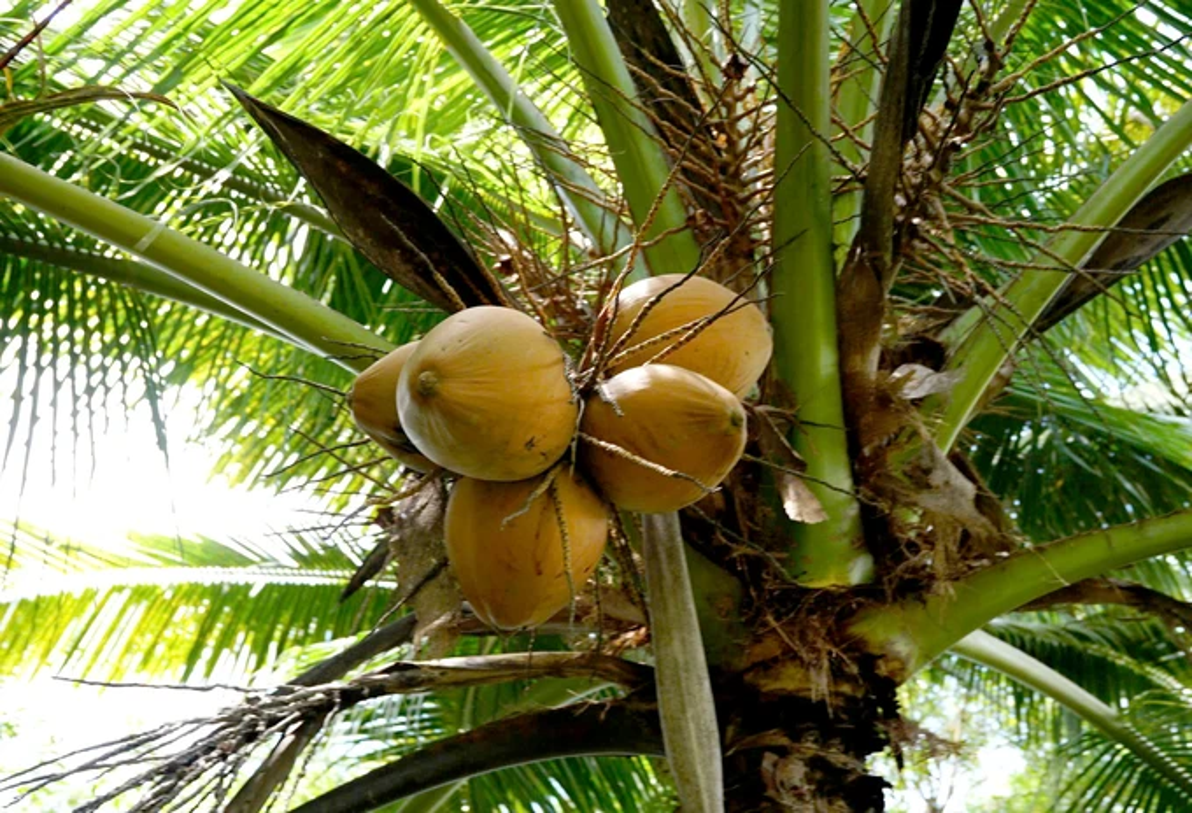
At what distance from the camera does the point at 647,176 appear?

around 241.3 centimeters

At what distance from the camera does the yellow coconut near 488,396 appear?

around 172.0 centimeters

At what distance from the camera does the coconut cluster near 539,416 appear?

around 175.2 centimeters

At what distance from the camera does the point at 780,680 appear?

around 225.7 centimeters

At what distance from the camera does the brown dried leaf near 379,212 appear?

around 210.1 centimeters

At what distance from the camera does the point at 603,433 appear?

around 180.4 centimeters

